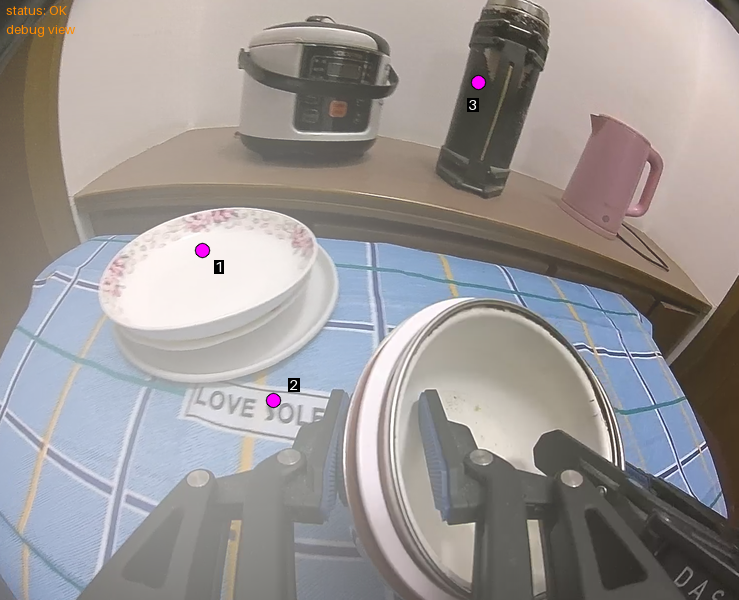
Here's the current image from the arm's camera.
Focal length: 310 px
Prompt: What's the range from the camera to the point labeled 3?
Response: ~32.0 centimeters.

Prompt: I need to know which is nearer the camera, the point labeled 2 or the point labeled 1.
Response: The point labeled 2.

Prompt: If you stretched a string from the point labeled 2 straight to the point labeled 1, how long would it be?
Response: ~16.7 centimeters.

